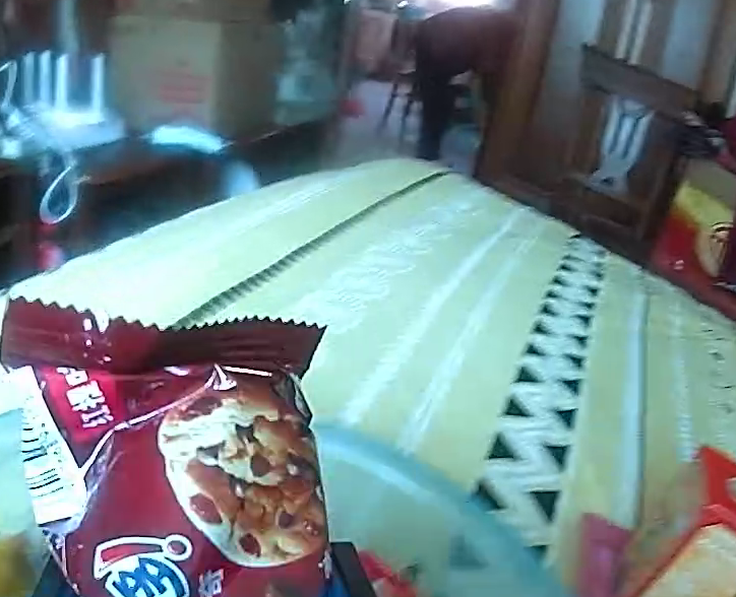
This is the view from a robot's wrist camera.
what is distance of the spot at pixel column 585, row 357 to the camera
~79 cm

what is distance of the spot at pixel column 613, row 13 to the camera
~182 cm

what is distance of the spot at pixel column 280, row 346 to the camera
~11 cm

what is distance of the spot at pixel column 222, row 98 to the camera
~151 cm

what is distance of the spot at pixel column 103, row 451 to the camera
~9 cm

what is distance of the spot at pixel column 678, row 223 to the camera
~166 cm

